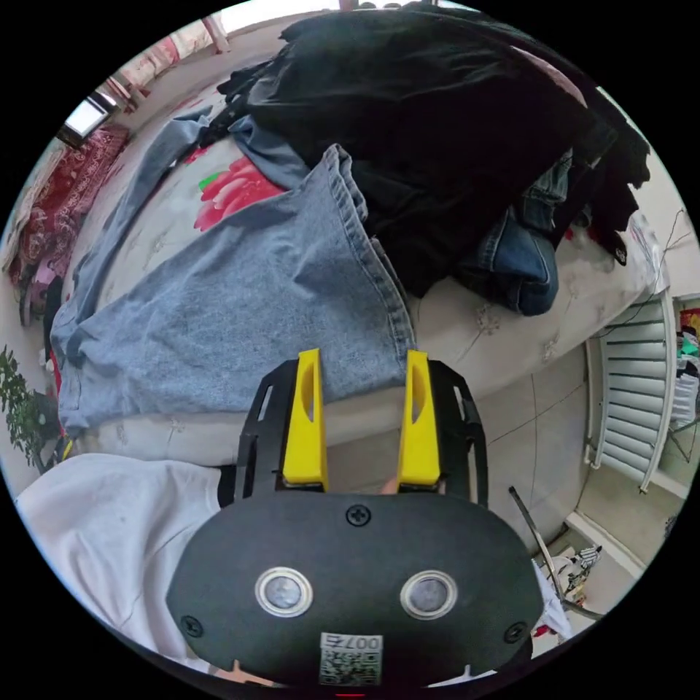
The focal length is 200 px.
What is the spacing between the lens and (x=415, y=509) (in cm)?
4.4

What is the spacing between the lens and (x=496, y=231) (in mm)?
119

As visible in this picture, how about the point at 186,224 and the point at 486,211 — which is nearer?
the point at 486,211

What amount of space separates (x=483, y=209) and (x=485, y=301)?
0.317 feet

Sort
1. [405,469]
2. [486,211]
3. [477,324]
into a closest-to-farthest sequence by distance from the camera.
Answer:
[405,469] < [486,211] < [477,324]

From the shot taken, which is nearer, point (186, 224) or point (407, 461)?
point (407, 461)

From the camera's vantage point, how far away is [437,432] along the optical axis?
0.071 m

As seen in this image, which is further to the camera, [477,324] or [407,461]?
[477,324]

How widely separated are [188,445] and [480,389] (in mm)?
358

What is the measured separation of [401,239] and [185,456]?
35.2cm

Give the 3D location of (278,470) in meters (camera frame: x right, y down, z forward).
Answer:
(-0.025, 0.039, 0.062)

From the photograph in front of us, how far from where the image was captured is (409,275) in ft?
0.513

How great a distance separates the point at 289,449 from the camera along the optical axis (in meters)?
0.069

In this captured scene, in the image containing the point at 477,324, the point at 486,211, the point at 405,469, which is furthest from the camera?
the point at 477,324

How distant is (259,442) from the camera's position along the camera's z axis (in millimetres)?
70

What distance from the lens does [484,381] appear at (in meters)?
0.187

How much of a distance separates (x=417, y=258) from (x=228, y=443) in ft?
0.885

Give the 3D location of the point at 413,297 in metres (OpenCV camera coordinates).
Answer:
(0.060, -0.057, 0.185)

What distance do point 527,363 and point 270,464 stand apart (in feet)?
0.865

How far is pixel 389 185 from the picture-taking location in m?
0.124

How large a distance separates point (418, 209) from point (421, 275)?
0.053 m

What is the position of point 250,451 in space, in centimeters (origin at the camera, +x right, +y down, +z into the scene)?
(-3.8, 3.6, 6.8)

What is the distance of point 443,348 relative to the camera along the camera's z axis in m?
0.186
